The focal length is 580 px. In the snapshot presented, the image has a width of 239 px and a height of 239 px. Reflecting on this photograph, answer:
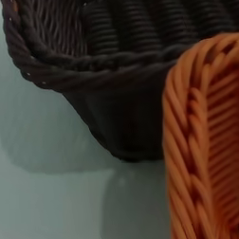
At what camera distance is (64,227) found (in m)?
0.44

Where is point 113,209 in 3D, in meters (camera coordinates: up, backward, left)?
(-0.069, -0.443, 0.004)

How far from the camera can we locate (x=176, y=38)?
1.750 ft

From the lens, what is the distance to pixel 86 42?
1.841ft

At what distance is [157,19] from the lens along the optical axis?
21.86 inches

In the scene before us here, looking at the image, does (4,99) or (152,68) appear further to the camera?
(4,99)

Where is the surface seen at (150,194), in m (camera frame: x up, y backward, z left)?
(-0.057, -0.447, -0.024)

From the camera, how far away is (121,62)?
1.152 ft

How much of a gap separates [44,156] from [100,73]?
160 millimetres

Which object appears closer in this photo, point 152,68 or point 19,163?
point 152,68

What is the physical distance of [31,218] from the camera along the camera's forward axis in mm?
448

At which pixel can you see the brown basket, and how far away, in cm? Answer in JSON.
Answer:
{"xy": [137, 26], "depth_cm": 55.3}

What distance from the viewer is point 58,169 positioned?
475mm

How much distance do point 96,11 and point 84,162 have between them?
7.04 inches

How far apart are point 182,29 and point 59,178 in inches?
7.13

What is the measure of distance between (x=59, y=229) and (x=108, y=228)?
38mm

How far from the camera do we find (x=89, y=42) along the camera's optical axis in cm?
55.9

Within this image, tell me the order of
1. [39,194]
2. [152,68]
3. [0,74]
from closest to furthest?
[152,68] < [39,194] < [0,74]
